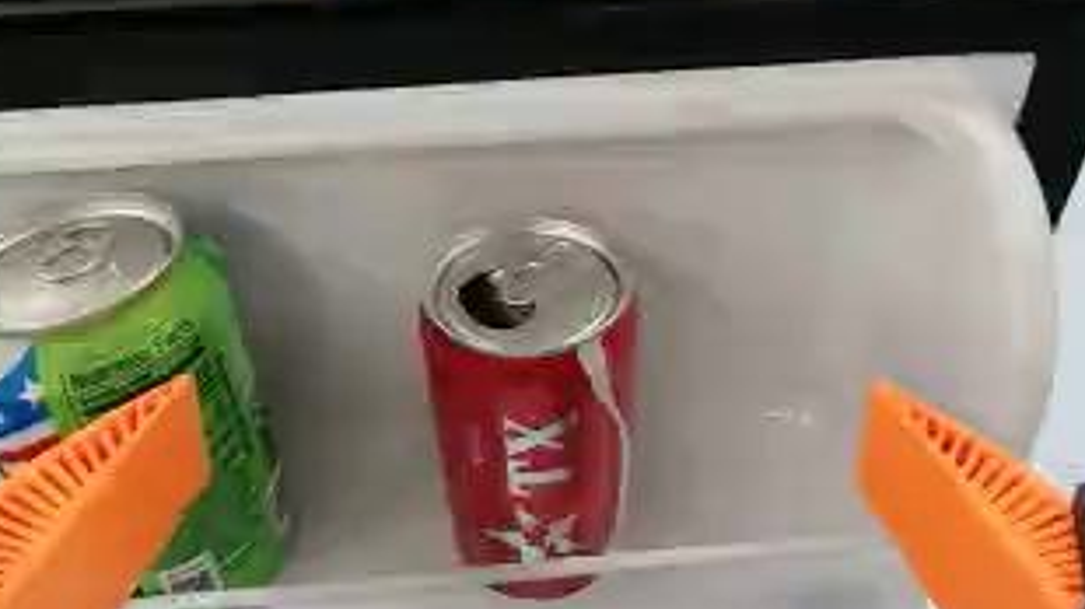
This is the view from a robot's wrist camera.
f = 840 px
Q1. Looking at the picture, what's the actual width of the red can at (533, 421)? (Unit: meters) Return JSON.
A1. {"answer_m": 0.051}

